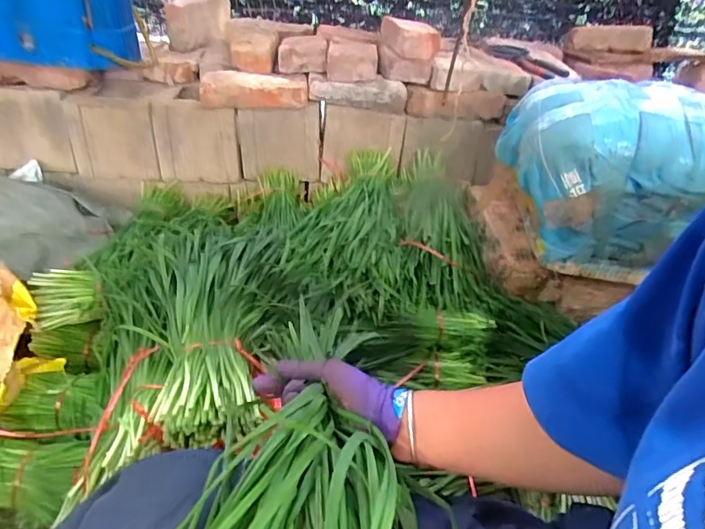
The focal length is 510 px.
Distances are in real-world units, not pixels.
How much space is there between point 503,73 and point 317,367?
988 millimetres

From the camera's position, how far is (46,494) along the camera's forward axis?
2.315ft

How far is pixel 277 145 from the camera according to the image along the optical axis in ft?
4.266

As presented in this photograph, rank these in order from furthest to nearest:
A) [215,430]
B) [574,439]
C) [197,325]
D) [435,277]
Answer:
1. [435,277]
2. [197,325]
3. [215,430]
4. [574,439]

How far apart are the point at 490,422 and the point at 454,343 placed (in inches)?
21.21

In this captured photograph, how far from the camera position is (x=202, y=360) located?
602mm

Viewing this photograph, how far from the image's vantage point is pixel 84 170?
1281 millimetres

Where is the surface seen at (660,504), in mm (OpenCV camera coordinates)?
(119, 92, 195)

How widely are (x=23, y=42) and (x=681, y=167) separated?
1434mm

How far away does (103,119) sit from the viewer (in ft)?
3.954

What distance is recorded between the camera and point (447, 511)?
15.38 inches

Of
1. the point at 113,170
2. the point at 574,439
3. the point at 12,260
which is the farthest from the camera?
the point at 113,170

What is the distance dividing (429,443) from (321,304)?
1.678ft

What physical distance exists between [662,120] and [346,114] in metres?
0.652

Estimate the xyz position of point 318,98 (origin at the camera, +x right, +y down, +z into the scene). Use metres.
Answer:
(-0.082, -0.400, 1.216)

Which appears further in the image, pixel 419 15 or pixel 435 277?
pixel 419 15

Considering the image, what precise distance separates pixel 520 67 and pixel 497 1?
0.328 meters

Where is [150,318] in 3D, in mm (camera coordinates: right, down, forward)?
(-296, 78, 739)

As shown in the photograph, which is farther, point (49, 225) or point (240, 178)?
point (240, 178)

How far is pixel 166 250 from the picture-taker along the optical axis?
82.2 cm

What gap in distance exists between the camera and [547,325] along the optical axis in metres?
1.010

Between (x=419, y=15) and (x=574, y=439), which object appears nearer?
(x=574, y=439)

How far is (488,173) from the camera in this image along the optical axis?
1233mm
